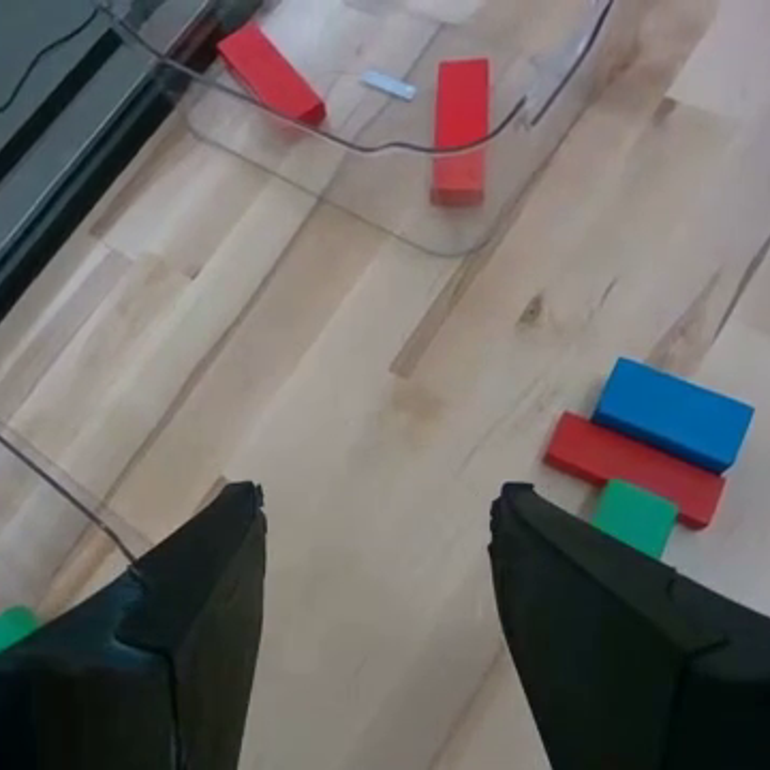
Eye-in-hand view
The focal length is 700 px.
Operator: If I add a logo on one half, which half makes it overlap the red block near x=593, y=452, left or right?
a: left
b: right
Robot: b
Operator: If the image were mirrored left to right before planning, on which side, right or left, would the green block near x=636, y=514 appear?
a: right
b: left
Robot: b
